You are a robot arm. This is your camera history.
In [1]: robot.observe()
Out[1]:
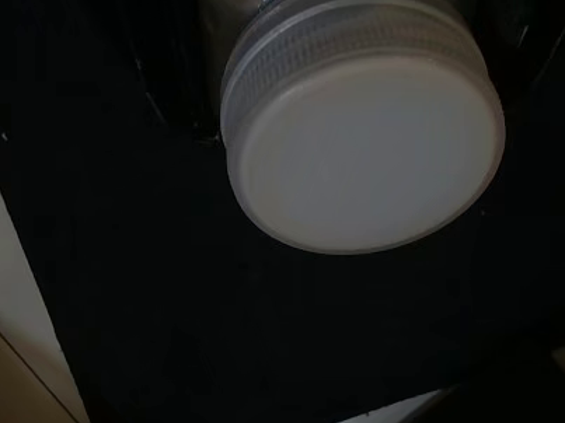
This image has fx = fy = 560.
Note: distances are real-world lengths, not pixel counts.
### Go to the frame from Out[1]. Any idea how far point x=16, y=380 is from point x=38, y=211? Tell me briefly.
Between point x=16, y=380 and point x=38, y=211, the distance is 24.1 cm.

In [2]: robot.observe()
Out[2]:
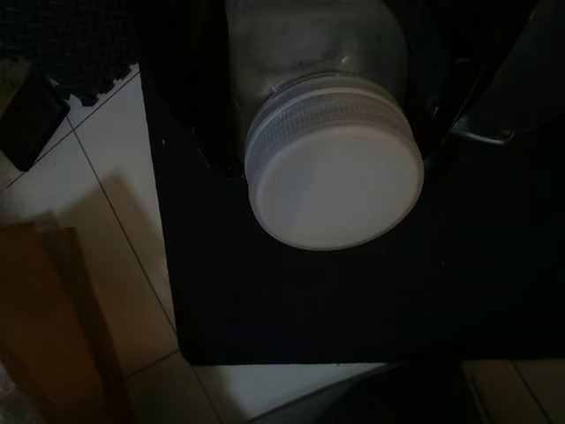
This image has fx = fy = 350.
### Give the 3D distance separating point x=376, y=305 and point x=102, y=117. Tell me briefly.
The distance from point x=376, y=305 to point x=102, y=117 is 76.1 cm.

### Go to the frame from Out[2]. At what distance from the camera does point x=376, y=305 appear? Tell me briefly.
Point x=376, y=305 appears at a camera distance of 66.2 cm.

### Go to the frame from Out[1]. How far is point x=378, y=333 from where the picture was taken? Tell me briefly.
The distance from the camera to point x=378, y=333 is 66.7 cm.

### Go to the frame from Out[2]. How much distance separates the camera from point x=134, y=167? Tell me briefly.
Point x=134, y=167 appears at a camera distance of 82.3 cm.

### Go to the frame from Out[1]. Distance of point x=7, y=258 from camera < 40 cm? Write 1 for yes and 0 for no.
0

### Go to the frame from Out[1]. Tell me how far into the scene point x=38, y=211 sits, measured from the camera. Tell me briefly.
The camera sees point x=38, y=211 at a depth of 74.4 cm.

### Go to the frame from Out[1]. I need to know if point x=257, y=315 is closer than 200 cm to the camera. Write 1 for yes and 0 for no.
1

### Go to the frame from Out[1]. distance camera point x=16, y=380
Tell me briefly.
In camera coordinates, point x=16, y=380 has a depth of 77.3 cm.

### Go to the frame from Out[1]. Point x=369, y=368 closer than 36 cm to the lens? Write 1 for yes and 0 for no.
0

